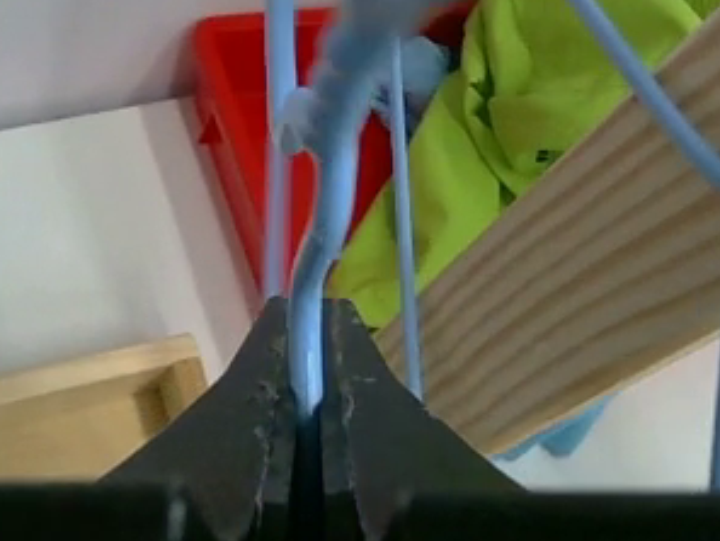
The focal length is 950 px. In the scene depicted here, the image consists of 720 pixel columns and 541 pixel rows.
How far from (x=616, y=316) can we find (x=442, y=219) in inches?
17.15

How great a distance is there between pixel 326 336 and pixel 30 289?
1.634 feet

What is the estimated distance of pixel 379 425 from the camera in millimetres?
95

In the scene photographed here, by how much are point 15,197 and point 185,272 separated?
119 millimetres

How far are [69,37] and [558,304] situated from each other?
44.5 cm

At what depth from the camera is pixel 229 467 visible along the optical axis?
3.29 inches

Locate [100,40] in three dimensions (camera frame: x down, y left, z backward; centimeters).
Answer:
(-14.6, 16.5, -58.8)

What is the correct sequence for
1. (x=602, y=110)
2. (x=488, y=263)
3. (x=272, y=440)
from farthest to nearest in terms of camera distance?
1. (x=602, y=110)
2. (x=488, y=263)
3. (x=272, y=440)

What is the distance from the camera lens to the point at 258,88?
67.7 centimetres

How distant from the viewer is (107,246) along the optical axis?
24.08 inches

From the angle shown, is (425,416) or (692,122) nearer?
(425,416)

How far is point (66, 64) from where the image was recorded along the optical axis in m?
0.596

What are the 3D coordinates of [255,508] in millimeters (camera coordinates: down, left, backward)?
(18, 8, -72)

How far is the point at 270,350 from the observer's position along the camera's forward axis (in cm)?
11.8

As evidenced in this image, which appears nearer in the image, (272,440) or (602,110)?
(272,440)

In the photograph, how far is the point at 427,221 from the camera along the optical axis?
0.641m

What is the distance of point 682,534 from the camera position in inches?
1.36

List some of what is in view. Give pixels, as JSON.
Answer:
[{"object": "blue wire hanger", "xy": [326, 190]}]
